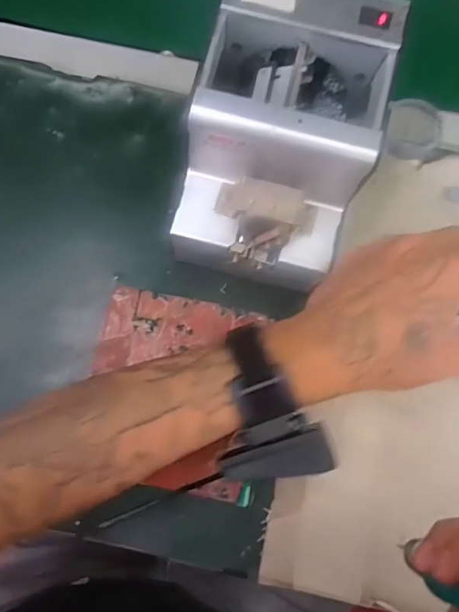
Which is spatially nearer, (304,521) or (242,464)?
(242,464)

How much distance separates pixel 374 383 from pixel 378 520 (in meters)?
0.170

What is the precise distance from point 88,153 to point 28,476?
0.992 ft

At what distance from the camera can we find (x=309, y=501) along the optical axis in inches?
15.60

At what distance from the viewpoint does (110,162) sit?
0.443m

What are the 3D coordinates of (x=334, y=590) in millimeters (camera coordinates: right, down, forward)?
(81, 223, 384)

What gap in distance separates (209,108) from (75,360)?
9.28 inches

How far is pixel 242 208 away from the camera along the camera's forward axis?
342mm

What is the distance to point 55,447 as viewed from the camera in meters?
0.262

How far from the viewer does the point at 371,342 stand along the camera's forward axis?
0.905ft

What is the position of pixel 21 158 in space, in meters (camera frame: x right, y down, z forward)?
(-0.193, -0.137, 0.433)

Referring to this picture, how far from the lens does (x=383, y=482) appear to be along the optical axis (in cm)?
39.9

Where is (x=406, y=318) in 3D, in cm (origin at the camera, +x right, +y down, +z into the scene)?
(9.8, 0.7, 27.5)

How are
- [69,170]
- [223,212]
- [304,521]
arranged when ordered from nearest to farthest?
[223,212] → [304,521] → [69,170]

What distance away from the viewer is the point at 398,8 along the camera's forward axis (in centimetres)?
31.7

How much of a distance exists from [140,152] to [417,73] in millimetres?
375

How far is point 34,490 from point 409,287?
238 mm

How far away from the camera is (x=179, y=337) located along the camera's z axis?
0.379m

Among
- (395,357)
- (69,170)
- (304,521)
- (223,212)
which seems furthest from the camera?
(69,170)

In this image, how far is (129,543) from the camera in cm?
38.7

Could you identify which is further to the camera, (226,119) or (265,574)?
(265,574)

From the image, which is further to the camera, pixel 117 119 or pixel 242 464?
pixel 117 119

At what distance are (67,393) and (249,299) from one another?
0.636 feet
